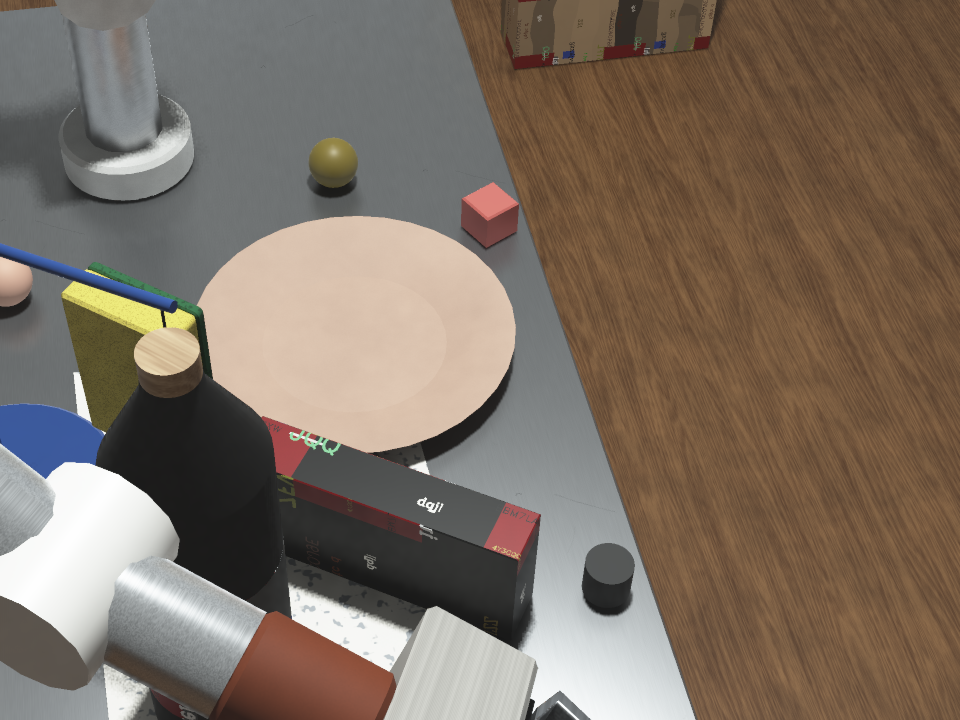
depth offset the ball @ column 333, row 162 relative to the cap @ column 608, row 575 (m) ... 0.25
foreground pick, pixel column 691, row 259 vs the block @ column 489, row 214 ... block @ column 489, row 214
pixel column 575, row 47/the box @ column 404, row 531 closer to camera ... box @ column 404, row 531
